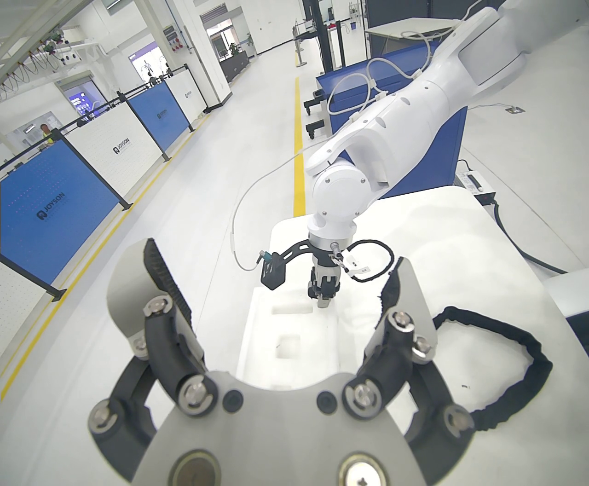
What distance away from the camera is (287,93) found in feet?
13.87

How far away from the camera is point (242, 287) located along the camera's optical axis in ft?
4.65

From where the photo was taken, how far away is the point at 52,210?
2259 millimetres

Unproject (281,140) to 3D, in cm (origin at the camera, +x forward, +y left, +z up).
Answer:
(281.9, 0.6, 137.0)

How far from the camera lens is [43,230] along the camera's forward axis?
2.18 metres

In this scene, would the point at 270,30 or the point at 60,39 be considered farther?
the point at 270,30

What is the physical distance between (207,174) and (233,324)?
7.488 feet

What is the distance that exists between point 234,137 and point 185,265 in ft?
8.75

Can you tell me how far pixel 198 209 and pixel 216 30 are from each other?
20.320 ft

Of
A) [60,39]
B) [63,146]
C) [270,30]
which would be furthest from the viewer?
[270,30]

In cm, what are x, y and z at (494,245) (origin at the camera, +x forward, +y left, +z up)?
(47.4, -48.2, 0.3)

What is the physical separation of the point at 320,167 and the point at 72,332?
2375mm

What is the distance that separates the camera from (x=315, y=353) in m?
0.42

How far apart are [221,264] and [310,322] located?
4.173 ft

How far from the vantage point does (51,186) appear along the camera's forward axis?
224.8 centimetres

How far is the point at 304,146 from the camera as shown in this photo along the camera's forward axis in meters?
2.50

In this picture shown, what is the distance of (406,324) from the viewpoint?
0.08 m

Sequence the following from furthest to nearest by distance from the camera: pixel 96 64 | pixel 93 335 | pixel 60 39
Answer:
pixel 96 64
pixel 60 39
pixel 93 335

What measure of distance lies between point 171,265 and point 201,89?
5.12m

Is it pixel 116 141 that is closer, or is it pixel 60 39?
pixel 116 141

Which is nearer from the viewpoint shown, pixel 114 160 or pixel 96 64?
pixel 114 160

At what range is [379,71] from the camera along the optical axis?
3.199ft

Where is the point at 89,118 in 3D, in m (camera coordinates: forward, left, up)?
(2.727, 2.559, 1.703)
